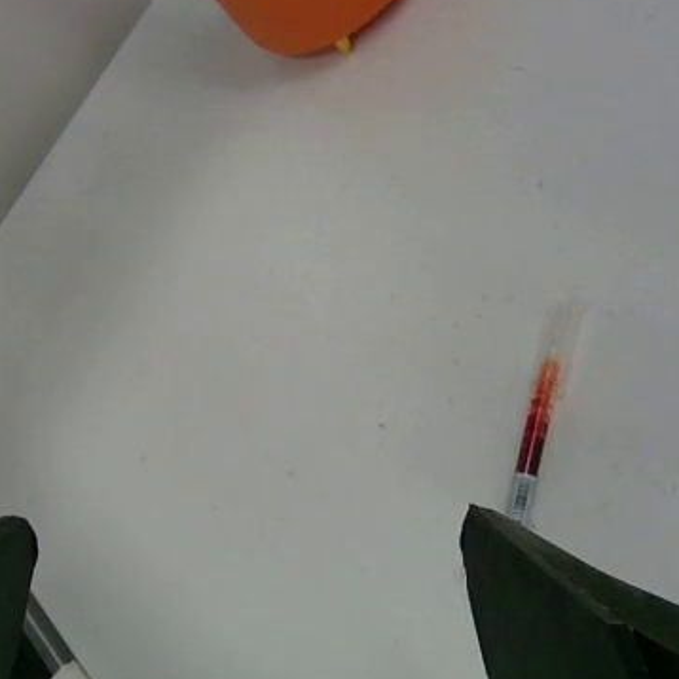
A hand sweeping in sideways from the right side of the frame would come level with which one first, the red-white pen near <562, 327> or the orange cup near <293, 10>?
the red-white pen
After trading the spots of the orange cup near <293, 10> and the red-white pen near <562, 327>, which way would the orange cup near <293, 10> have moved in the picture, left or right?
right
